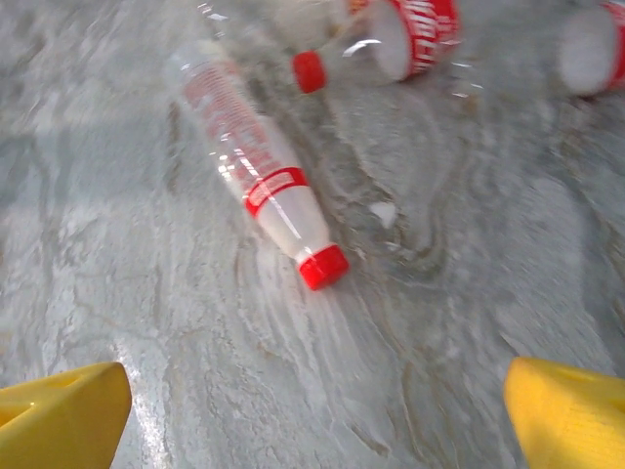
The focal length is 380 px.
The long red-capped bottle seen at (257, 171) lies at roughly 24.4 cm from the camera.
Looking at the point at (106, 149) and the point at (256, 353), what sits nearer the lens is the point at (256, 353).
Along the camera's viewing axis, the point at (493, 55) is 33.9 cm out.
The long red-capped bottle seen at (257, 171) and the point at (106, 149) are 16.6 cm apart.
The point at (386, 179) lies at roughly 29.0 cm from the camera.
